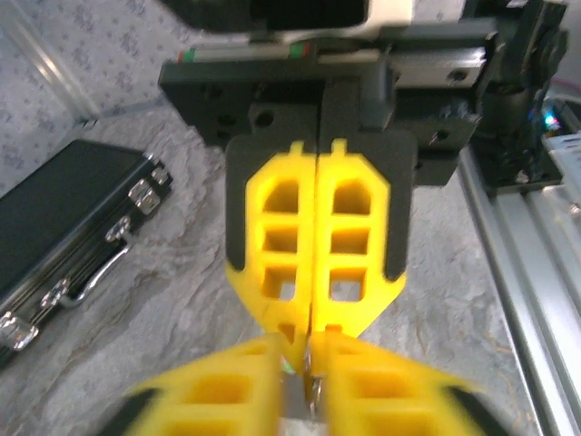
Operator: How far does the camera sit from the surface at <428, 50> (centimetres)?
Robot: Estimated at 10 cm.
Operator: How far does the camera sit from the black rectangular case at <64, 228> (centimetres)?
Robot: Estimated at 40 cm.
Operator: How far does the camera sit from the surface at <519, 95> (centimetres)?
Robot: Estimated at 34 cm.
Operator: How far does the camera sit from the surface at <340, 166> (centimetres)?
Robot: Estimated at 10 cm.
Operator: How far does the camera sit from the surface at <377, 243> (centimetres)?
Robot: Estimated at 10 cm.
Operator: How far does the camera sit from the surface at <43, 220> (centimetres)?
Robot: Estimated at 42 cm.
